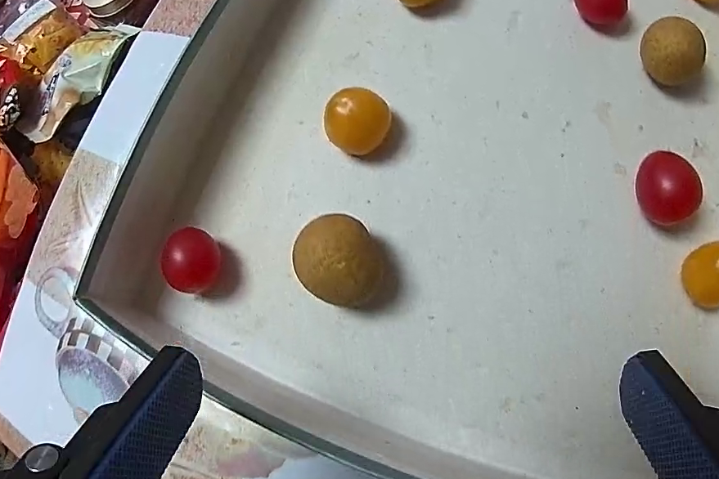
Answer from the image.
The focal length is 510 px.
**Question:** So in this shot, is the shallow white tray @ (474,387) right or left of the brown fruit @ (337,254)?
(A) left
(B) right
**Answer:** (B) right

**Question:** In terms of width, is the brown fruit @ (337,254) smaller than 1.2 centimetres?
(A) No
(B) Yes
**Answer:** (A) No

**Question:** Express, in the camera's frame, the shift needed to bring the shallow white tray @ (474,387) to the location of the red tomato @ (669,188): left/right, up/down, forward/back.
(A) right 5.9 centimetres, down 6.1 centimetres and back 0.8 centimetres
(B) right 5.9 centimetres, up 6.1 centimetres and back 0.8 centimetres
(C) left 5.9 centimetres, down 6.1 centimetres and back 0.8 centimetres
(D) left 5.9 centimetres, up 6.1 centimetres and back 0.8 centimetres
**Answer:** (B) right 5.9 centimetres, up 6.1 centimetres and back 0.8 centimetres

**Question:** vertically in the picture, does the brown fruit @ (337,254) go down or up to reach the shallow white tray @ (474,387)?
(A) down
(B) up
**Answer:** (A) down

